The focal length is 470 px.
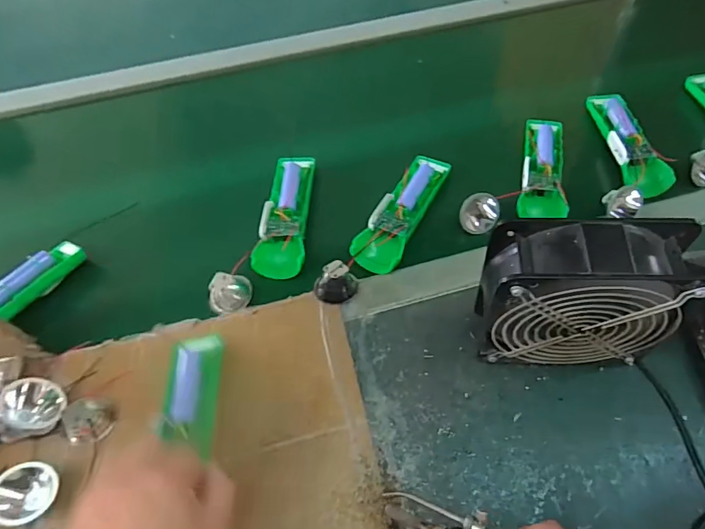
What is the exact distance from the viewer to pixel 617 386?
1.238 feet

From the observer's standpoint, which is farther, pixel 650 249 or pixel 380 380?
pixel 380 380

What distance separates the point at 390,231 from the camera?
1.562ft

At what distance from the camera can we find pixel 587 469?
35.0cm

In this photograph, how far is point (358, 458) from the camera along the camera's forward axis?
379 mm

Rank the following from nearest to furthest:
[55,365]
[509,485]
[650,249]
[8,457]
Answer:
[650,249] → [509,485] → [8,457] → [55,365]

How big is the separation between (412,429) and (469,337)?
0.100m

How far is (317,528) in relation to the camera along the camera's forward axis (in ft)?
1.162

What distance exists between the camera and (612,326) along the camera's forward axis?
32.9 cm

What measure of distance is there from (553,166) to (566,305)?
0.230 meters

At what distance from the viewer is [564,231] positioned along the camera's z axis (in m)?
0.310

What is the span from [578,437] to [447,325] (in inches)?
5.86

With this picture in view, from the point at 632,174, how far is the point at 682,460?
287mm

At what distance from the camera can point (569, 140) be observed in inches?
24.16

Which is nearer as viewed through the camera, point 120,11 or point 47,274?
point 47,274

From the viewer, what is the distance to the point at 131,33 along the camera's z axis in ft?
3.044

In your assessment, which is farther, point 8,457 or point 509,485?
point 8,457

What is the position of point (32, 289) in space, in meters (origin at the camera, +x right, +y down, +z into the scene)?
(-0.302, 0.026, 0.489)

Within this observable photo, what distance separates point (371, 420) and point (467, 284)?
15.9 centimetres

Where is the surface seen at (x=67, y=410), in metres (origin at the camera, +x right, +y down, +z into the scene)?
(-0.229, 0.121, 0.405)

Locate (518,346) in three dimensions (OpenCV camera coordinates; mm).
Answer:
(138, 68, 370)

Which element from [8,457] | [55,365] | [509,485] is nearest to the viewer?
[509,485]

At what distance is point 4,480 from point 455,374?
35.6cm
